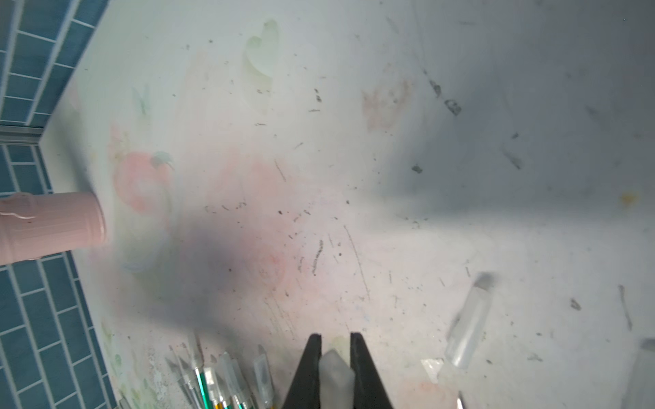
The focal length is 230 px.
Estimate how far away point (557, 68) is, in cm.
9.6
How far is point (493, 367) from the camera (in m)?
0.13
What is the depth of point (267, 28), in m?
0.16
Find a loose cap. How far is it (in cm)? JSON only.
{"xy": [469, 326], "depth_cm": 13.0}
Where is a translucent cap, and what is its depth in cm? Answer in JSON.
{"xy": [335, 376], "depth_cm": 7.4}
